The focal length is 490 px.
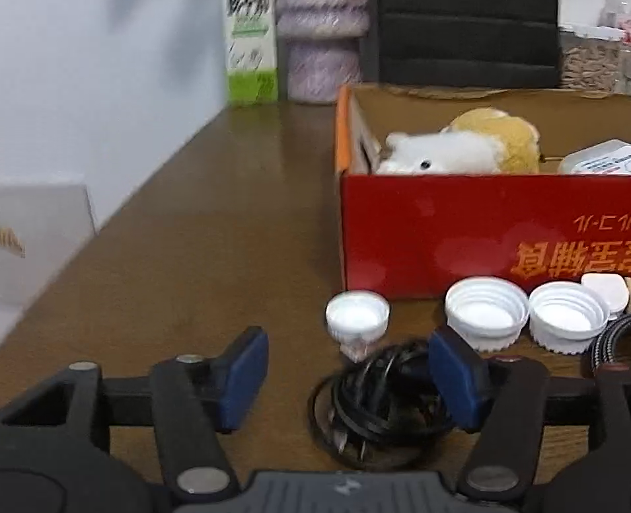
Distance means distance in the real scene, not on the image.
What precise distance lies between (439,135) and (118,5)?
68.0 cm

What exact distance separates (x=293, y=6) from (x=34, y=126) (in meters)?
0.608

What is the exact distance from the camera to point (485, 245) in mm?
231

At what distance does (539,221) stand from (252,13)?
561 millimetres

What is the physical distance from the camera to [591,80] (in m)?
0.608

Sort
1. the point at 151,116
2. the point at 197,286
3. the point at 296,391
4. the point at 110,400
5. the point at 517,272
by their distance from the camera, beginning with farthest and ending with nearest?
the point at 151,116 → the point at 197,286 → the point at 517,272 → the point at 296,391 → the point at 110,400

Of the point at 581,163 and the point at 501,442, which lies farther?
the point at 581,163

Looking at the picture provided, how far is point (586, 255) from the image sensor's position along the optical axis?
232 mm

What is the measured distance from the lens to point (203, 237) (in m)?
0.334

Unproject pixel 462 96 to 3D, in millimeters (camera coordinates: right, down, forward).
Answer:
(131, -142, 410)

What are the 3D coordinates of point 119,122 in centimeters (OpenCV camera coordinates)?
(-36.6, -24.0, 84.0)

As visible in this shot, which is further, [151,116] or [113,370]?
[151,116]

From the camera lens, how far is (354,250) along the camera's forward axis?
0.238 metres

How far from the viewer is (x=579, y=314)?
0.213m

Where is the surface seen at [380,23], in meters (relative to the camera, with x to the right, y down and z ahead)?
(0.085, -0.315, 0.612)

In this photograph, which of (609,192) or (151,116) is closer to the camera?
(609,192)

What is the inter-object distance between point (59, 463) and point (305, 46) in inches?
26.06

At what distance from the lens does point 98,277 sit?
11.57 inches

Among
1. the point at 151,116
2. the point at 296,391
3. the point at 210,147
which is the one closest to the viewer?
the point at 296,391

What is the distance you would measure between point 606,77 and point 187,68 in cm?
67.7

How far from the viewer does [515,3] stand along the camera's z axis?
566 millimetres

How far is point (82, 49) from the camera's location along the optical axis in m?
0.778
